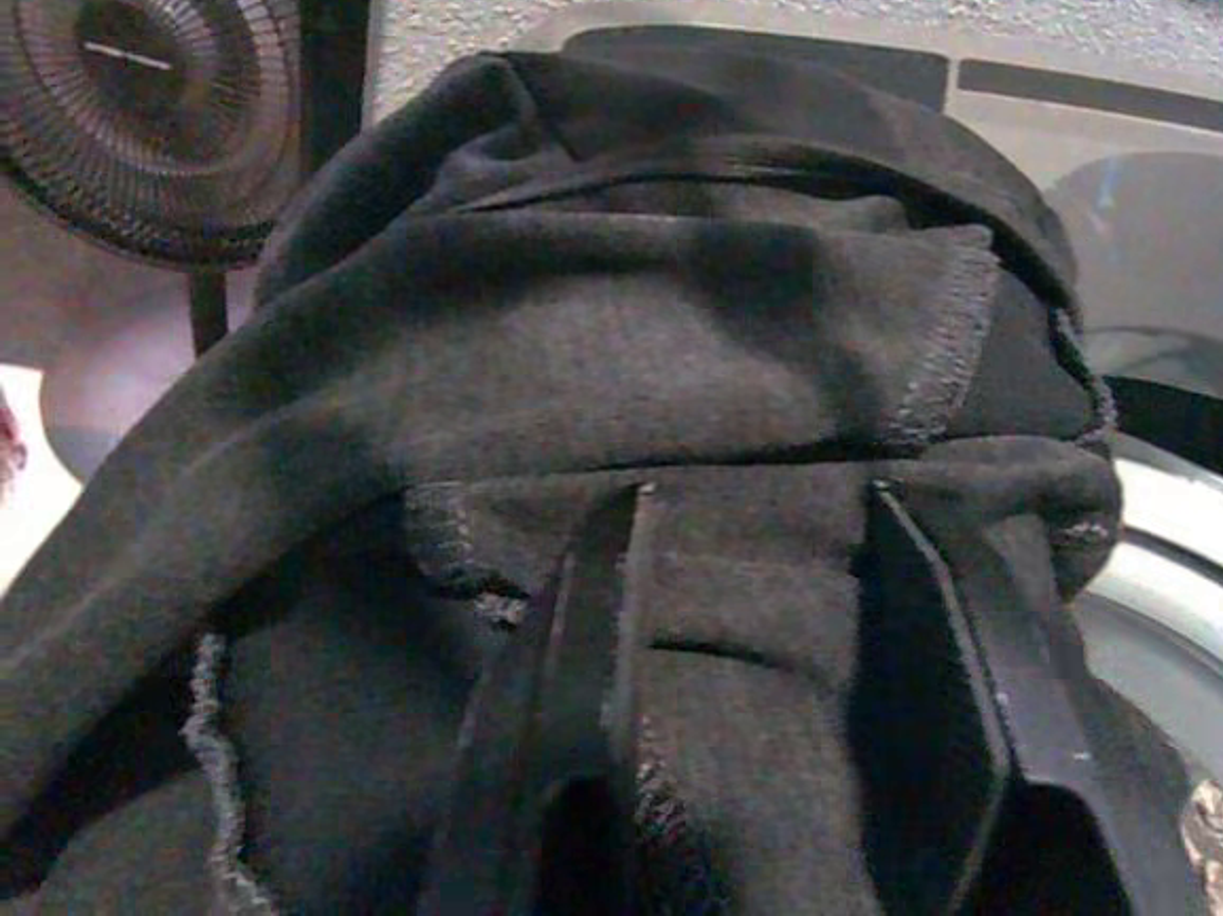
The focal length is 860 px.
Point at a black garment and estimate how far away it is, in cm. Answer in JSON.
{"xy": [745, 282], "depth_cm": 12.0}
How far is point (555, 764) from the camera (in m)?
0.07
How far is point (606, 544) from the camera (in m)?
0.10
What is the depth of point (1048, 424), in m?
0.13
